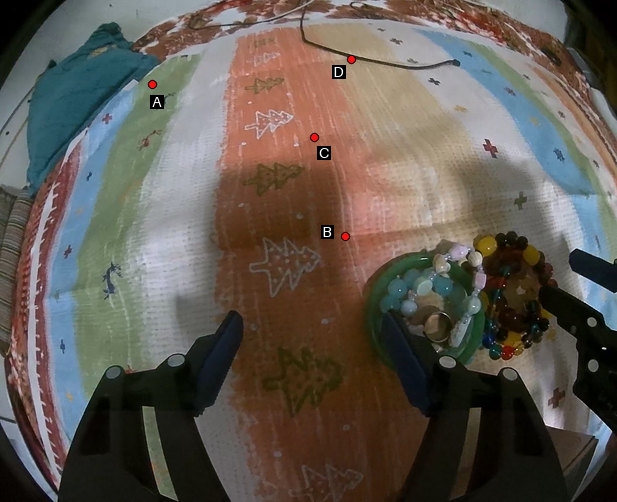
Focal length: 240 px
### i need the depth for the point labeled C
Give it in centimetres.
16.5 cm

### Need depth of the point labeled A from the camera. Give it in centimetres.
23.9 cm

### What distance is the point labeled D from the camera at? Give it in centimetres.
20.4 cm

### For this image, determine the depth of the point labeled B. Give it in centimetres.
13.9 cm

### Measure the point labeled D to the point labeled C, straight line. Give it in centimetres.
14.8 cm

